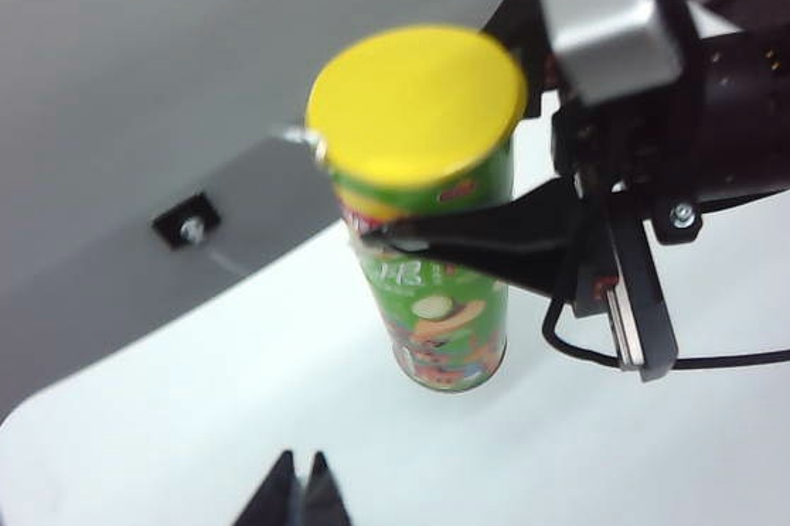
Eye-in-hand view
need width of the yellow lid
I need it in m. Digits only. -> 0.070
